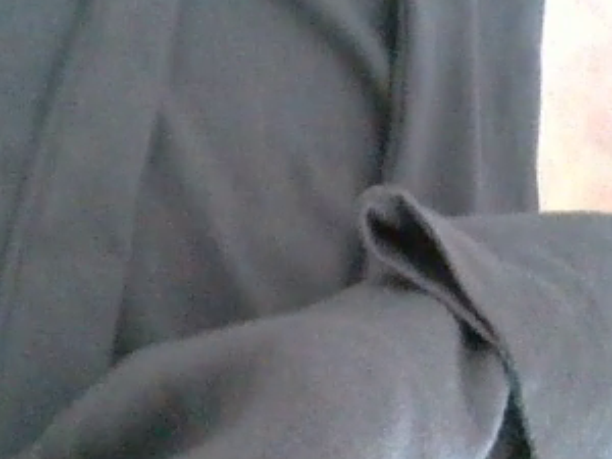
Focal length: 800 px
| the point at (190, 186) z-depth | 26.2cm. |
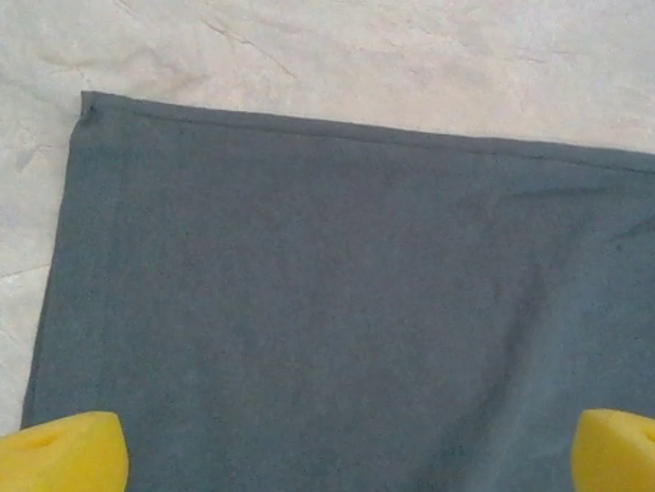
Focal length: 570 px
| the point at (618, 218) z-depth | 28.4cm. |
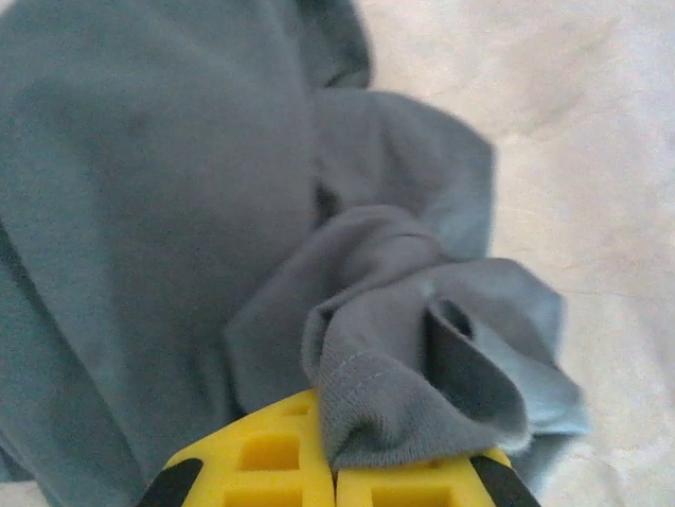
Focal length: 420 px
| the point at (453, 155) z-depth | 23.1cm. |
